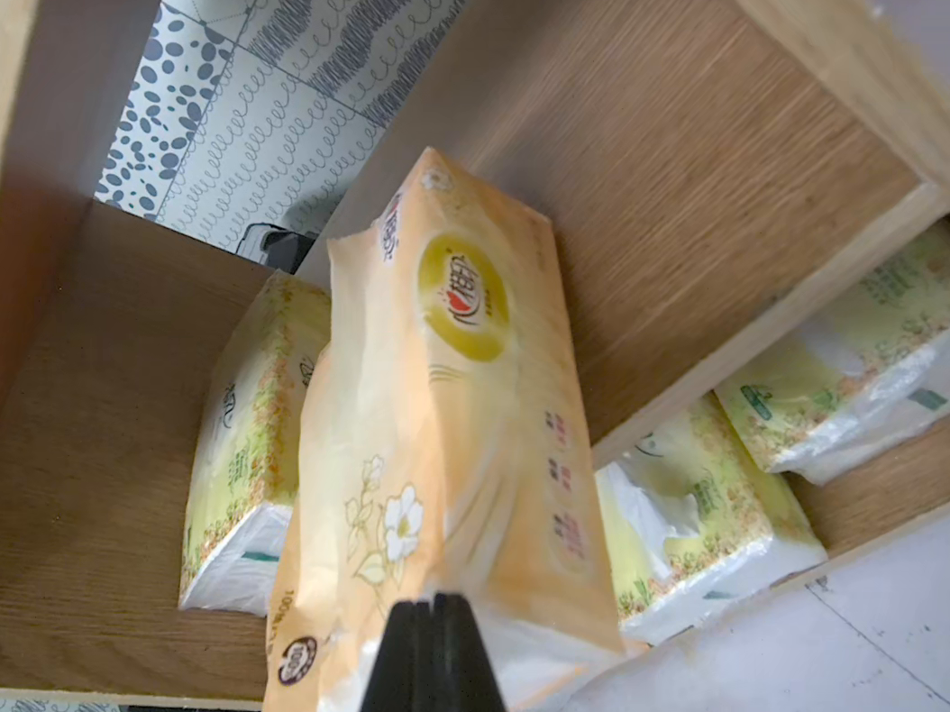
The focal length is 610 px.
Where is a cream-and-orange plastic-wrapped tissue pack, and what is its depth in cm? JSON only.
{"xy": [445, 463], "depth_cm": 11.4}
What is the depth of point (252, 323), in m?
0.306
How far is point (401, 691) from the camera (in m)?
0.073
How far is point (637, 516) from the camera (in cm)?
25.2
